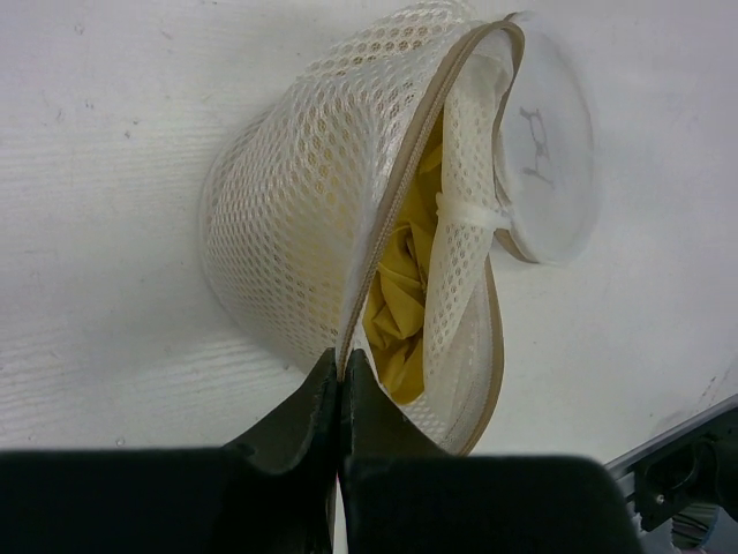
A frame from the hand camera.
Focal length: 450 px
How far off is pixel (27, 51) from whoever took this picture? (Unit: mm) 183 millimetres
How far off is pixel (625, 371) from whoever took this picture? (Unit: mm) 404 millimetres
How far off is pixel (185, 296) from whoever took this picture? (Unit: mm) 221 millimetres
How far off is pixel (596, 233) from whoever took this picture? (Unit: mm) 363 millimetres
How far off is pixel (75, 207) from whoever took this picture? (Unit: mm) 196 millimetres
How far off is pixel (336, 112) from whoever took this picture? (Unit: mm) 143 millimetres
